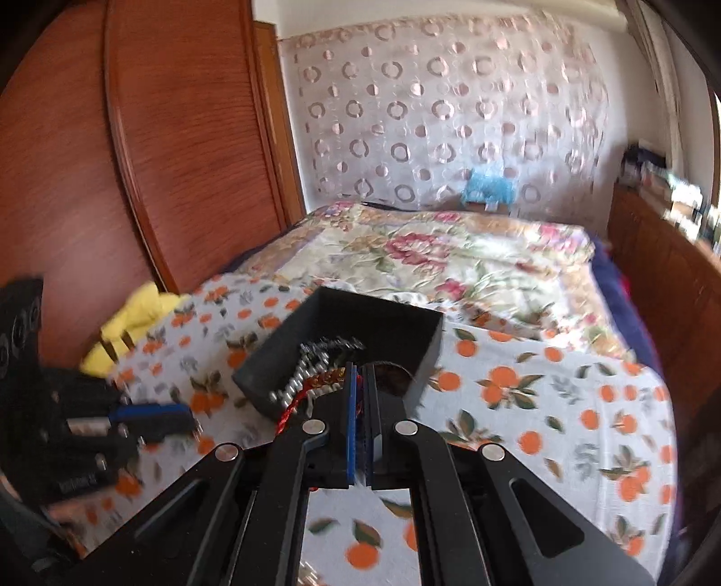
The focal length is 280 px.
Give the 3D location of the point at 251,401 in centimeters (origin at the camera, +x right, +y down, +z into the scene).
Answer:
(-9.0, 8.2, 21.2)

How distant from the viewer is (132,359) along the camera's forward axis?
30.6cm

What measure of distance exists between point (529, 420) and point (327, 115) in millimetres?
2237

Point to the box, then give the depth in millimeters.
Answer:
[361, 311], 258 millimeters

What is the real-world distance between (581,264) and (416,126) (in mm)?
1406

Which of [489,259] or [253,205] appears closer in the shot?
[489,259]

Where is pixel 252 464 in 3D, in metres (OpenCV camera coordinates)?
(-0.031, 0.047, 0.067)

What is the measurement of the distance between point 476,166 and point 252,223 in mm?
1503

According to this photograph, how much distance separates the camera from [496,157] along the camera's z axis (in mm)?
1538

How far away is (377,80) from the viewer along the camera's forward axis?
1.47m

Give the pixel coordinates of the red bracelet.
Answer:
[289, 413]

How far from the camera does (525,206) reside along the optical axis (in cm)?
159.8

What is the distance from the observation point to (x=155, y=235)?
72.8cm

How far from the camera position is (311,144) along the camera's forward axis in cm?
195.8

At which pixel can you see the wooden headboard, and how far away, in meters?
(158, 158), 0.655 meters

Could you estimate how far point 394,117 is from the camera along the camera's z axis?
5.324 ft

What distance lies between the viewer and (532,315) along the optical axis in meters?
0.66

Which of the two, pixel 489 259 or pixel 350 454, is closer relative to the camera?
pixel 350 454

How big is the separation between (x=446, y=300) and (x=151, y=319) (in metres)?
0.79

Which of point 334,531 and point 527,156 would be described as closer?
point 334,531
